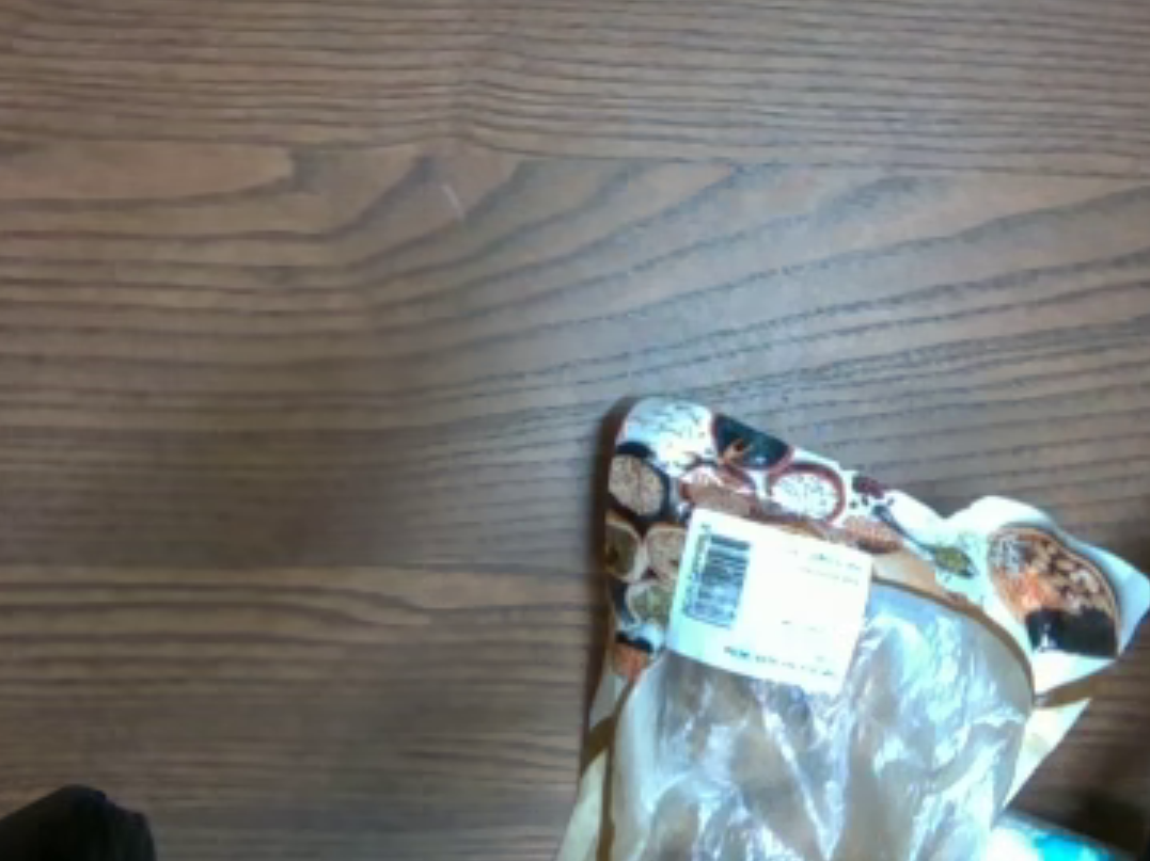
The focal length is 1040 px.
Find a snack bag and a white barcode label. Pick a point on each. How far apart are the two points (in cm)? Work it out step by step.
Snack bag: at (853, 632), depth ≈ 27.0 cm
White barcode label: at (773, 584), depth ≈ 27.1 cm
Offset across the image ≈ 2.4 cm
Depth offset = 27.1 − 27.0 = 0.1 cm
Straight-line distance = √(offset across the image² + depth offset²) = √(2.4² + 0.1²) = 2.4 cm
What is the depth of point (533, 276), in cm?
30.8
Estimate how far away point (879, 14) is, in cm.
31.5
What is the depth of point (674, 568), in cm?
27.9
